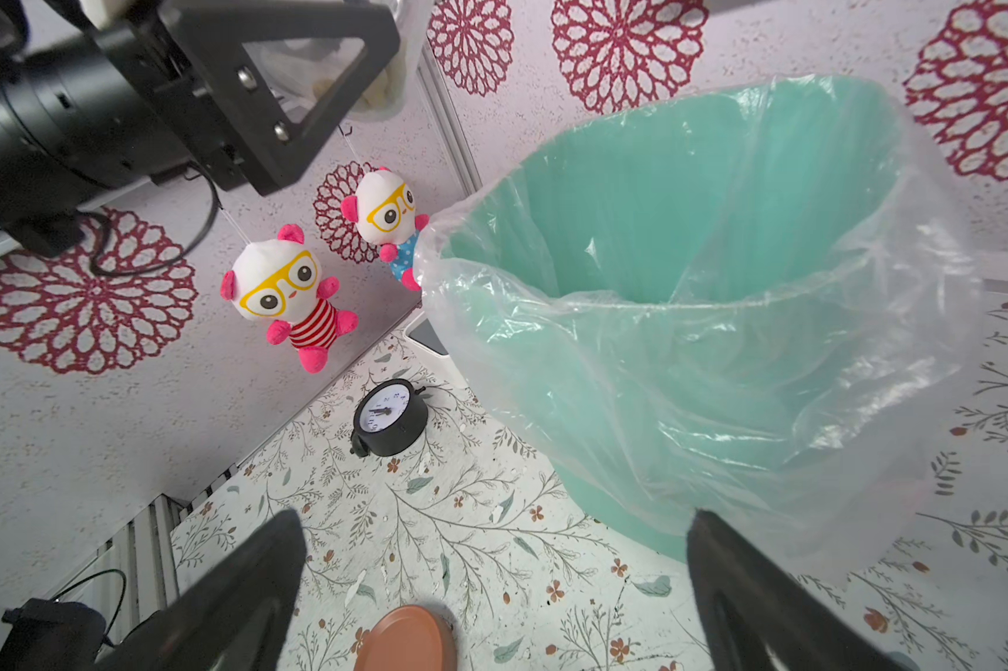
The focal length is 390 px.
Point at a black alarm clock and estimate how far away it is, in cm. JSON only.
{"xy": [390, 417], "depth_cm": 49.2}
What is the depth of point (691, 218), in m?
0.317
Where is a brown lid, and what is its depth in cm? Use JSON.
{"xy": [409, 643], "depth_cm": 31.7}
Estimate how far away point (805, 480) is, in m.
0.150
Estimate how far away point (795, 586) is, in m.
0.071
